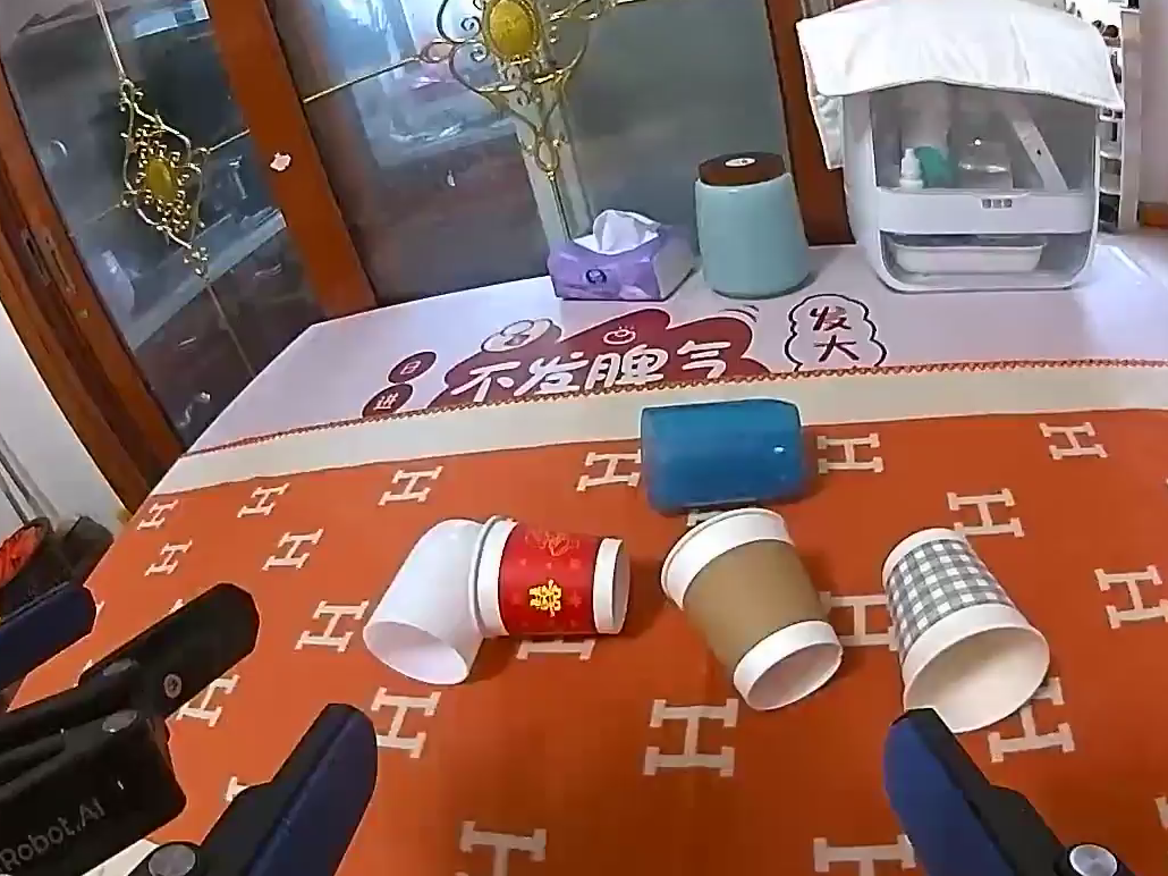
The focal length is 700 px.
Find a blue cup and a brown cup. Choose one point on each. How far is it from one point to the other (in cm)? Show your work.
Blue cup: at (720, 454), depth ≈ 43.5 cm
Brown cup: at (754, 607), depth ≈ 32.3 cm
Difference across the image ≈ 8.5 cm
Depth difference = 43.5 - 32.3 = 11.2 cm
Total distance = √(difference across the image² + depth difference²) = √(8.5² + 11.2²) = 14.1 cm
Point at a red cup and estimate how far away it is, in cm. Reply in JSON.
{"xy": [556, 596], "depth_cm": 37.0}
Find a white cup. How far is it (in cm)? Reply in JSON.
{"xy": [425, 605], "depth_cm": 37.2}
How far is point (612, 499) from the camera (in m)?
0.49
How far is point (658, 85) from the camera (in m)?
0.70
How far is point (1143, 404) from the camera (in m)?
0.45
